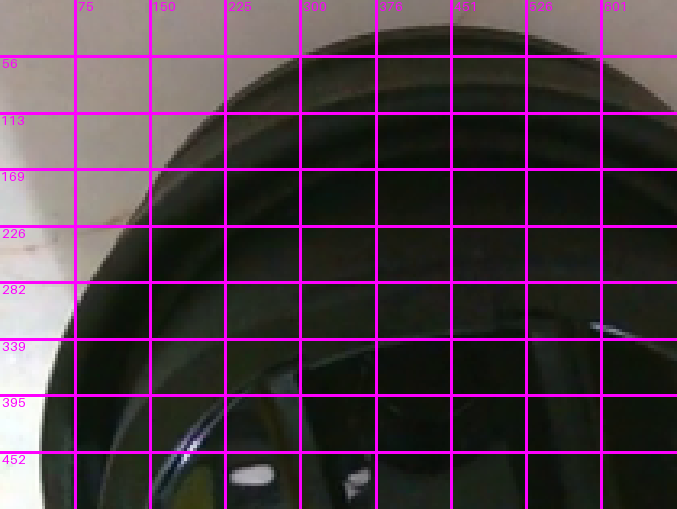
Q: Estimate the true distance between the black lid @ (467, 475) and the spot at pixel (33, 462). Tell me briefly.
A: Best guess: 80 millimetres.
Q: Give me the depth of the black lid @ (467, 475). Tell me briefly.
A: Roughly 86 millimetres.
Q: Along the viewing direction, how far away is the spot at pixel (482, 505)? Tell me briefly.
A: Somewhere near 87 millimetres.
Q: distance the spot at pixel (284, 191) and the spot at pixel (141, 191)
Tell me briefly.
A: Estimated: 39 millimetres.
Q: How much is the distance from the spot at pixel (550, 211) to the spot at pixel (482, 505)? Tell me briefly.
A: About 27 millimetres.
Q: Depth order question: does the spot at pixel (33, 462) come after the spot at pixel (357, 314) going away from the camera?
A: yes
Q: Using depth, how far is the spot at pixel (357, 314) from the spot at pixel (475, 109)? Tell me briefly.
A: Around 26 millimetres.
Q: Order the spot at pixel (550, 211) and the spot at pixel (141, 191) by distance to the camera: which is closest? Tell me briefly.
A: The spot at pixel (550, 211) sits closer.
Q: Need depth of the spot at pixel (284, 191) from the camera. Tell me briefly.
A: Depth: 98 millimetres.
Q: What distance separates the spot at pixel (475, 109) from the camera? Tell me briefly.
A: Somewhere near 95 millimetres.
